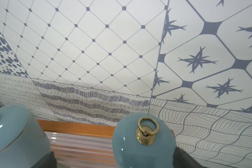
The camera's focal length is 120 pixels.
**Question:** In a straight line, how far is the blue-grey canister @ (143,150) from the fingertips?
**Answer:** I estimate 46 millimetres.

